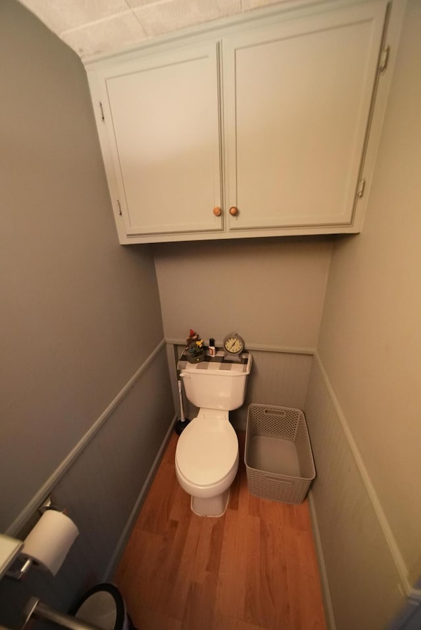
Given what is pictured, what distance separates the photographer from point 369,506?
0.68m

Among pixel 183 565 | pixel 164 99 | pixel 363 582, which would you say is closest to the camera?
pixel 363 582

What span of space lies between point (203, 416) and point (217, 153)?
147 centimetres

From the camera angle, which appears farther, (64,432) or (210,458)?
(210,458)

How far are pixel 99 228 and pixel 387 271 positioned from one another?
1.15m

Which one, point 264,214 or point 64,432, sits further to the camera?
point 264,214

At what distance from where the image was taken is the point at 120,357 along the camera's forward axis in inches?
45.1

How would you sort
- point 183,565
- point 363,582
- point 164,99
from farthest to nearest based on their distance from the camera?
point 183,565
point 164,99
point 363,582

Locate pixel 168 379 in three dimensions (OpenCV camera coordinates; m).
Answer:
(-0.34, 0.52, 1.72)

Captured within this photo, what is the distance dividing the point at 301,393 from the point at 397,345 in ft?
3.49

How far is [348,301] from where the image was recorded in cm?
96

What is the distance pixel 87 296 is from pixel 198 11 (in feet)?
3.61

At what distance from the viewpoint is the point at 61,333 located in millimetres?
809

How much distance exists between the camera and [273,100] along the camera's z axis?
81cm

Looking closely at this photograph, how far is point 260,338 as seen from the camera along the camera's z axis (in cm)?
148

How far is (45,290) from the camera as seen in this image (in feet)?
2.44

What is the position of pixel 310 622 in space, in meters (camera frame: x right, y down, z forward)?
(0.43, 1.34, 0.93)

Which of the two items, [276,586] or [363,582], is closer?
[363,582]

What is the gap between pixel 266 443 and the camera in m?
1.61

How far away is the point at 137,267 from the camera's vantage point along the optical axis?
4.20 ft

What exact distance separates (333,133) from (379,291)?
0.62 meters

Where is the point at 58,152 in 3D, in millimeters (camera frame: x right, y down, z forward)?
(-562, -602, 791)

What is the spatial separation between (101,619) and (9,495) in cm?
71
